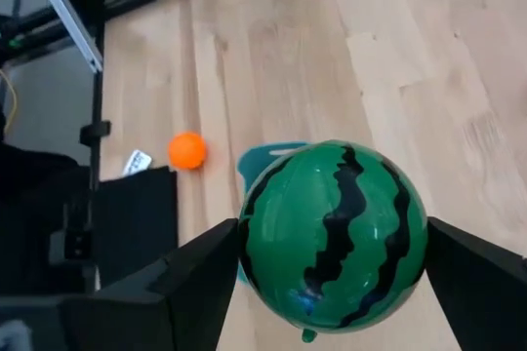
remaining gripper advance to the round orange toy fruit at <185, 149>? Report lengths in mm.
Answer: About 310 millimeters along the axis.
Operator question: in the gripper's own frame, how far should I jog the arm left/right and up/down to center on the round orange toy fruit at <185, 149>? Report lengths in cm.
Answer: It's 16.2 centimeters left and 5.8 centimeters down in the gripper's frame.
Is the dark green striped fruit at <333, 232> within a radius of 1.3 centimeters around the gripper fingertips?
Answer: no
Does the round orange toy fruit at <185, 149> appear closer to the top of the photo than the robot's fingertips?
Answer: Yes.
